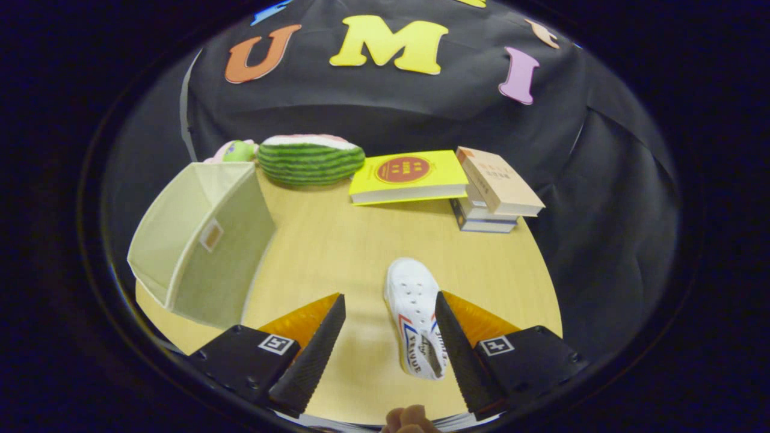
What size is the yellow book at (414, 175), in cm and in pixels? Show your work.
Actual span ≈ 26.5 cm
Edge pixels: (351, 181), (464, 172)
Span in pixels = sqrt((464 - 351)^2 + (181 - 172)^2) = 113 px
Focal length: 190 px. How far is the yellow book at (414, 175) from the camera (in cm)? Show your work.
Depth = focal length * actual span / span in pixels = 190 * 26.5 / 113 = 44.6 cm
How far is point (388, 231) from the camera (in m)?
0.401
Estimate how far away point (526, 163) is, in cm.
66.8
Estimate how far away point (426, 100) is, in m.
0.517
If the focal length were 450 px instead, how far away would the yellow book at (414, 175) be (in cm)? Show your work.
Depth = focal length * actual span / span in pixels = 450 * 26.5 / 113 = 105.5 cm
